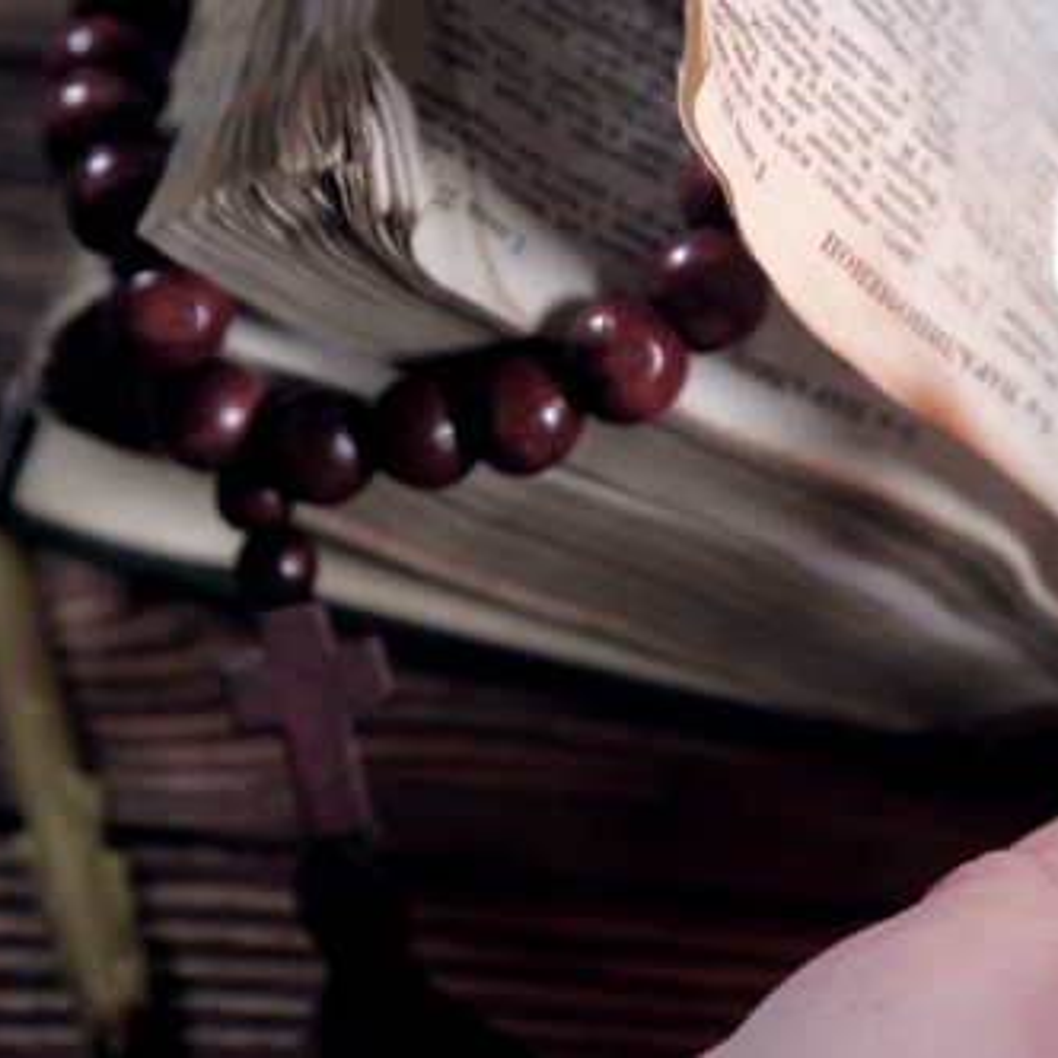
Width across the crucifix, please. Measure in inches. 0.7 inches
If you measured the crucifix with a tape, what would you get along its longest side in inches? 1.1 inches
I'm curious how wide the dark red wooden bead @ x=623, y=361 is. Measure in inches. 0.5 inches
